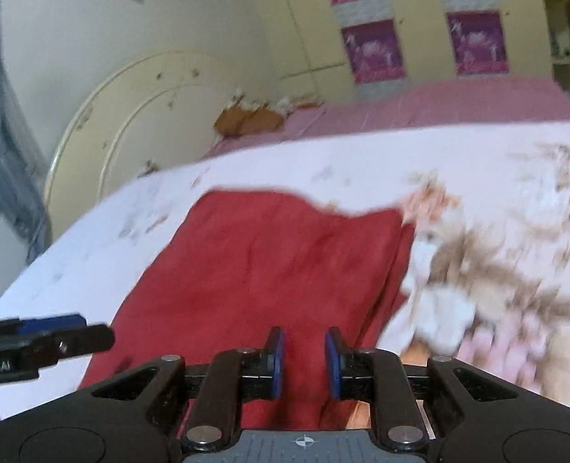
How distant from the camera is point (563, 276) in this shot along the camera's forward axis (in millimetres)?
210

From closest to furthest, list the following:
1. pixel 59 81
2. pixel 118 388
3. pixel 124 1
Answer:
pixel 118 388 → pixel 59 81 → pixel 124 1

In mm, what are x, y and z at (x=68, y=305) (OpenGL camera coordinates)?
(-349, -109, -459)

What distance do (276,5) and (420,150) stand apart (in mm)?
2280

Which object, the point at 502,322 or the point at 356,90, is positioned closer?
the point at 502,322

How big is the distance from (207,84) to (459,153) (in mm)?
1673

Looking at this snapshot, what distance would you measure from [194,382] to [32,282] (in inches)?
30.21

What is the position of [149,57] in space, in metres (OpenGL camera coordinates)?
(-0.662, 0.850, -1.411)

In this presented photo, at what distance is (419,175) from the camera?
41.2 cm

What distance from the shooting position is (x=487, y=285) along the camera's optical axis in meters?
0.237

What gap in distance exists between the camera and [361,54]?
2.155 metres

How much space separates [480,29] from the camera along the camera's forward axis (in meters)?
1.693

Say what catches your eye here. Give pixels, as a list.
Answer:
- jacket [281,266]

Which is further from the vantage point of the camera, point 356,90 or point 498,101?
point 356,90

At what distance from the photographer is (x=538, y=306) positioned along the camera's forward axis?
7.89 inches

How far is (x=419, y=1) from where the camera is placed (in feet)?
5.766

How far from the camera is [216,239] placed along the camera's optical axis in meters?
0.297

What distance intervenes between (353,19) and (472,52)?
83.9 cm
